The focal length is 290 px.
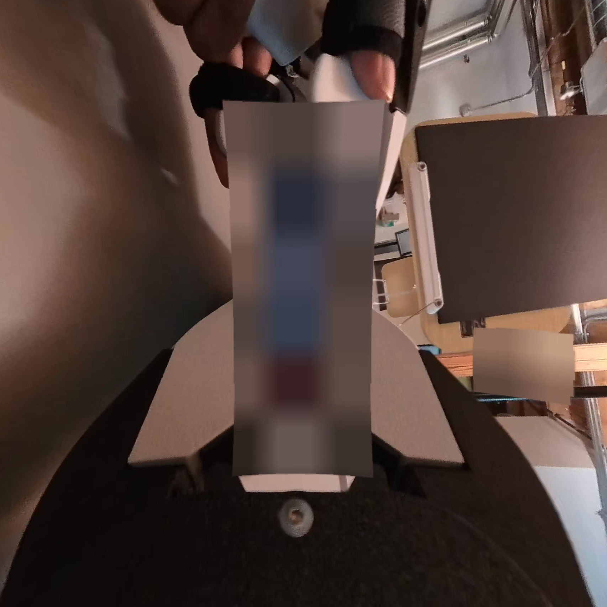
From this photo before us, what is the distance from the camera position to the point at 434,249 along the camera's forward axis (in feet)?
1.333

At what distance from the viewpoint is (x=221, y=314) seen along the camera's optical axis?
0.109 meters

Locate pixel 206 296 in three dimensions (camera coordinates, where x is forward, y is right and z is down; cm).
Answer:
(19.0, -6.5, -0.4)

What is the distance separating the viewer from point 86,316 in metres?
0.114

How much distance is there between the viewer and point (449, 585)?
4.1 centimetres

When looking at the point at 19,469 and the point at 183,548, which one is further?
the point at 19,469

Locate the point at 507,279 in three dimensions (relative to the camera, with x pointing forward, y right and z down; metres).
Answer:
(0.437, 0.303, -0.033)

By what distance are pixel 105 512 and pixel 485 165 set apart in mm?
548

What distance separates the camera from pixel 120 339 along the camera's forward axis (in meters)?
0.127

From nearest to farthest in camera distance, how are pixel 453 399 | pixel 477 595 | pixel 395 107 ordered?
pixel 477 595 < pixel 453 399 < pixel 395 107

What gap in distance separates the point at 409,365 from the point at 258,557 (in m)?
0.062

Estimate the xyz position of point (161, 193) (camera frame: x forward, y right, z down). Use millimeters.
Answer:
(165, -81, -62)

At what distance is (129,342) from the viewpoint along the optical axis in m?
0.130

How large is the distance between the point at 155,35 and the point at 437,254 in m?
0.383

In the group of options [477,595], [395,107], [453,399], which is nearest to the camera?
[477,595]

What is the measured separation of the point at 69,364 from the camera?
0.105 m

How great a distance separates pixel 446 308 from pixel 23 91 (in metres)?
0.453

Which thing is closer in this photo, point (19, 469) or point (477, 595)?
point (477, 595)

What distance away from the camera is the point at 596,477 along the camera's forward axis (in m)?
3.731

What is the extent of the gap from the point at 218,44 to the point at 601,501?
5836 millimetres

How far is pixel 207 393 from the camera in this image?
0.076m

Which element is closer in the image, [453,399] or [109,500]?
[109,500]

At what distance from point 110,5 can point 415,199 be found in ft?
1.212
